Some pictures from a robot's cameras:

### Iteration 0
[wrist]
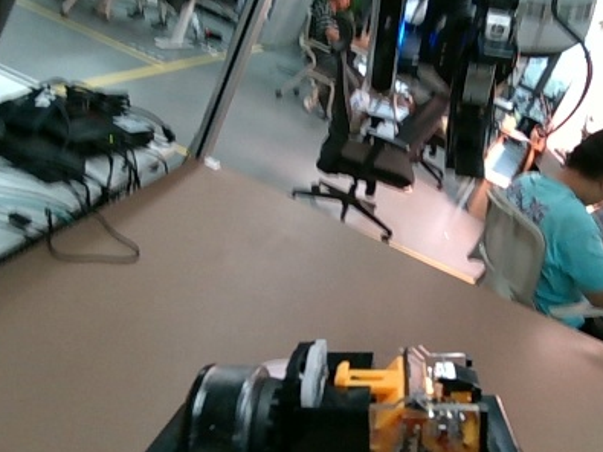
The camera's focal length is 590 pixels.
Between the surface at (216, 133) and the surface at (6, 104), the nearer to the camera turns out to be the surface at (6, 104).
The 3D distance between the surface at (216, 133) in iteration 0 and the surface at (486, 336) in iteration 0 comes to 78 centimetres.

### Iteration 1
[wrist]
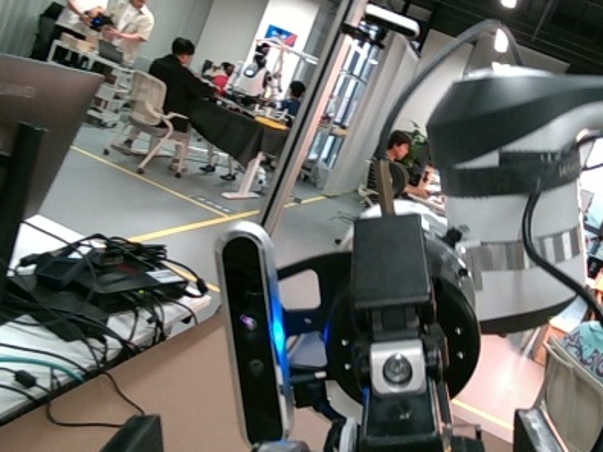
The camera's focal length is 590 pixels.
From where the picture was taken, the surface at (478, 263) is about 44 centimetres away.
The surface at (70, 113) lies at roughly 119 centimetres from the camera.
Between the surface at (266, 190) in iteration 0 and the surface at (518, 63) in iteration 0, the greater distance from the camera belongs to the surface at (266, 190) in iteration 0.
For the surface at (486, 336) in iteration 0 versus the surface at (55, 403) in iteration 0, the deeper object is the surface at (486, 336) in iteration 0.
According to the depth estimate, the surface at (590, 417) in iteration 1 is 161 centimetres from the camera.
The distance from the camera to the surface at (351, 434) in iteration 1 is 20 centimetres.
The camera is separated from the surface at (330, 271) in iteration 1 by 33 centimetres.
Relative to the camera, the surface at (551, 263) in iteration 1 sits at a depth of 43 centimetres.
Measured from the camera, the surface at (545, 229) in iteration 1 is 43 centimetres away.
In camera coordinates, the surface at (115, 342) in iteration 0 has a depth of 80 centimetres.
